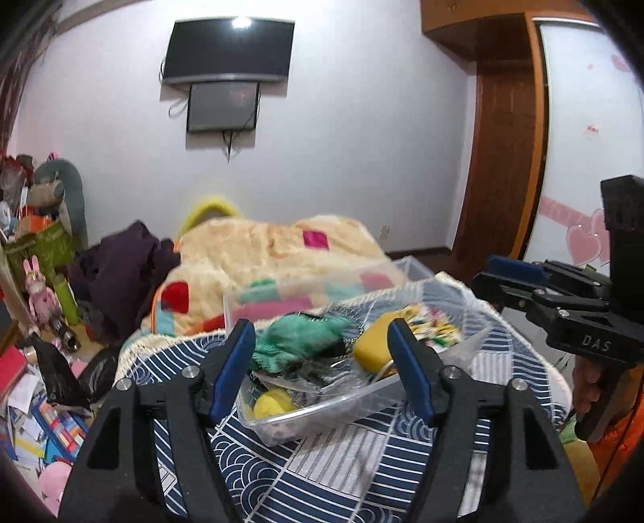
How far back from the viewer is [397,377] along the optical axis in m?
0.175

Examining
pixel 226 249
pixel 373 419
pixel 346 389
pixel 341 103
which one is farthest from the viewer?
pixel 341 103

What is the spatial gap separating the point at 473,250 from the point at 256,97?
7.144 feet

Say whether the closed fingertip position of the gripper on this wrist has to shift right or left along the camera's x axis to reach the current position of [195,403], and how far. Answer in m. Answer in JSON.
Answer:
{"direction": "left", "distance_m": 0.041}

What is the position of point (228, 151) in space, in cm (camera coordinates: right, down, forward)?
(-54.9, -63.2, 127.4)

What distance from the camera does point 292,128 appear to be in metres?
1.356

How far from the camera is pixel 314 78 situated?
1.242 metres

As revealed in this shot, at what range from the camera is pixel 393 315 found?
22.9 cm

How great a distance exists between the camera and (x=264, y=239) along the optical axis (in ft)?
2.429

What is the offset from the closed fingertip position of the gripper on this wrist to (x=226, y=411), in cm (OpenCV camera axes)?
(-3.4, 1.9, -5.9)

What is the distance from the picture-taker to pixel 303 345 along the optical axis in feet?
0.580

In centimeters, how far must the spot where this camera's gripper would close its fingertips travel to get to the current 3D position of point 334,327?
5.1

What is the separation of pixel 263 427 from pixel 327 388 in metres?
0.058

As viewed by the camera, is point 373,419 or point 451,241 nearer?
point 373,419

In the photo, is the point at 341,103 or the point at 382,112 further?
the point at 382,112

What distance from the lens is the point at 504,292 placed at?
0.434 feet

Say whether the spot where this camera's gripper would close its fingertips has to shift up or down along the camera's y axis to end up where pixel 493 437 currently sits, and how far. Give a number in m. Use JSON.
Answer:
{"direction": "down", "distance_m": 0.028}

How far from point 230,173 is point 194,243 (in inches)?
31.89

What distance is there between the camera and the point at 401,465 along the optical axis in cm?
15.8

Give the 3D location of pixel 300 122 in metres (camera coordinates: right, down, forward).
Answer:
(-0.136, -0.849, 1.352)

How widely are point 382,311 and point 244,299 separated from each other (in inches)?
7.76

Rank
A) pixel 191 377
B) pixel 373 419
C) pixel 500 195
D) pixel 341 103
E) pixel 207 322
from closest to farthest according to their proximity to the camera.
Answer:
pixel 191 377 → pixel 373 419 → pixel 207 322 → pixel 341 103 → pixel 500 195

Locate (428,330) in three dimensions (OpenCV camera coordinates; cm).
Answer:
(9.6, 6.4, 20.3)

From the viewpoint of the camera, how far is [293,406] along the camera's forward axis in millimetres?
180

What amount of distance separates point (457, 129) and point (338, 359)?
7.922 ft

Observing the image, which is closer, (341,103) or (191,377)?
(191,377)

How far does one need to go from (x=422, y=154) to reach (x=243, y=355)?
2106 mm
